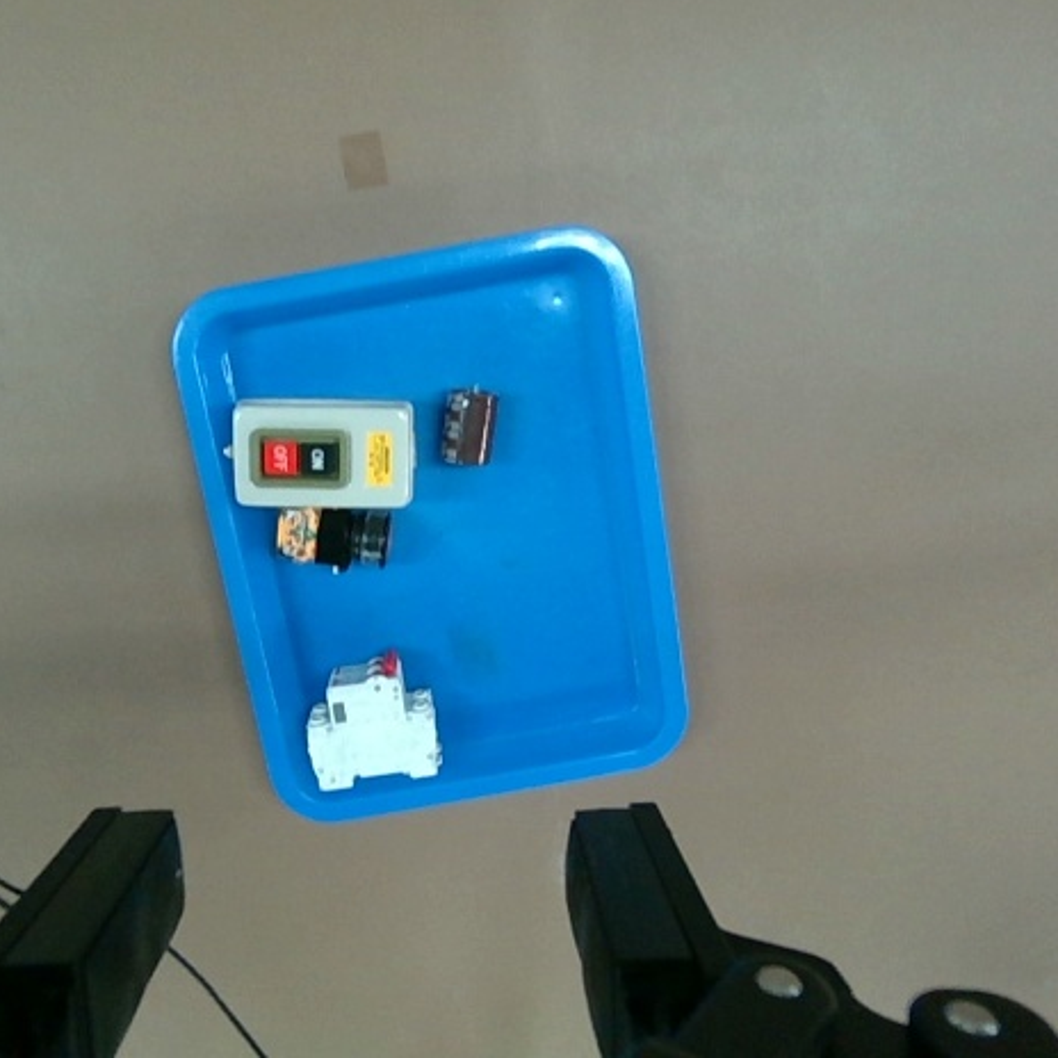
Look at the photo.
Question: Teleop here, how wide is the blue tray so I can set the jaws?
Answer: 0.260 meters

Question: What is the distance between the camera and the blue tray?
Answer: 0.561 meters

